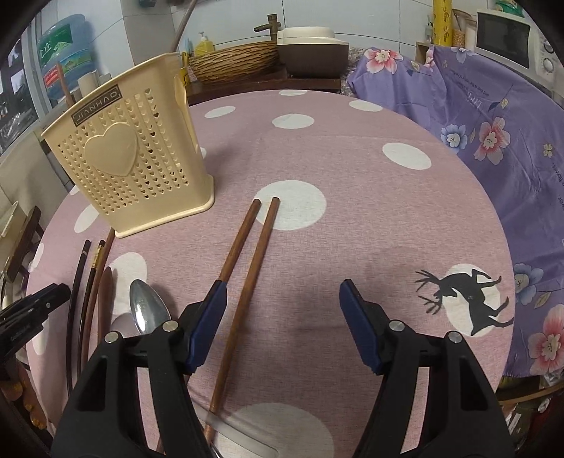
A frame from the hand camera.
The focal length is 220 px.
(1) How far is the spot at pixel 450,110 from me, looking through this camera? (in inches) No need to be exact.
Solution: Around 22in
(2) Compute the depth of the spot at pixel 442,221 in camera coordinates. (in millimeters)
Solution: Around 173mm
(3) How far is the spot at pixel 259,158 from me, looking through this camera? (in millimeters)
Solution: Around 266mm
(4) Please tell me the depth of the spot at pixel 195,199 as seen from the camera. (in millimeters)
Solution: Around 204mm
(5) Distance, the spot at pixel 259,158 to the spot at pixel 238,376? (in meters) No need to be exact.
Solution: Around 0.24m
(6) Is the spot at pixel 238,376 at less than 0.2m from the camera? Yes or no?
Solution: Yes
